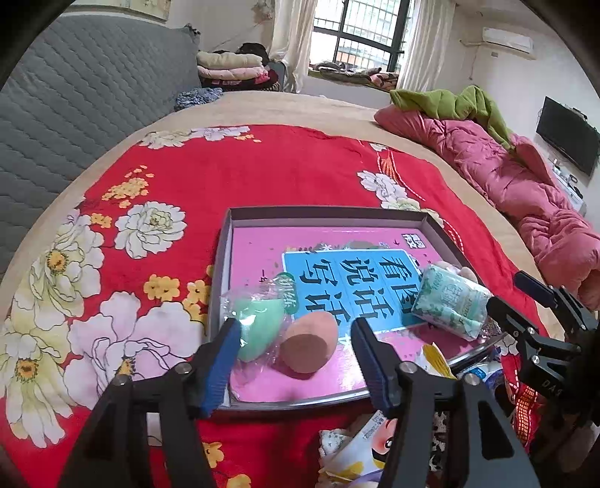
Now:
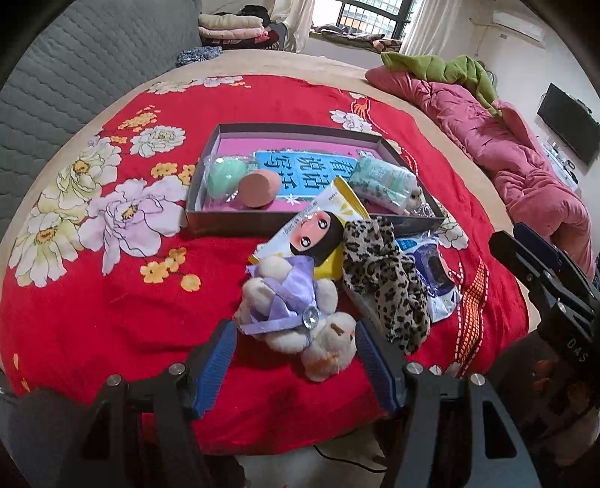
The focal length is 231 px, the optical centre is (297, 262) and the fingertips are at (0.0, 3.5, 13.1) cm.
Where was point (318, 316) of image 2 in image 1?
out of view
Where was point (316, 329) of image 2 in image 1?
out of view
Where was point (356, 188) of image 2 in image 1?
[426, 316]
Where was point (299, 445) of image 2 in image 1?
out of view
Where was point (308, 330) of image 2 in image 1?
out of view
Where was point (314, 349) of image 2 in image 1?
out of view
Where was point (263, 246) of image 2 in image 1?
[335, 452]
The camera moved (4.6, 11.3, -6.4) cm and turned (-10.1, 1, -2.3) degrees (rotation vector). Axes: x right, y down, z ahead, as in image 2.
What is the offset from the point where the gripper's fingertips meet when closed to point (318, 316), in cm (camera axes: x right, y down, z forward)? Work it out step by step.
In image 1: out of view, so can't triangulate
Estimated depth: about 16.3 cm
Right of the camera = (x - centre x) * depth / focal length = (318 - 297) * 16.3 / 231 = 1.5 cm
Down from the camera = (y - centre y) * depth / focal length = (316 - 262) * 16.3 / 231 = 3.8 cm
From the fingertips = (right, down, depth) - fingertips = (1.5, 3.8, 16.3) - (0.0, 3.5, 13.1) = (1.5, 0.3, 3.2) cm
Between the fingers? no
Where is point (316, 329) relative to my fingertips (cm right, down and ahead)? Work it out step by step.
In image 1: out of view, so can't triangulate
Estimated depth: about 16.0 cm
Right of the camera: about 1.4 cm
Down from the camera: about 4.8 cm
From the fingertips = (right, down, depth) - fingertips = (1.4, 4.8, 16.0) - (0.0, 3.5, 13.1) = (1.4, 1.3, 2.9) cm
Between the fingers? no
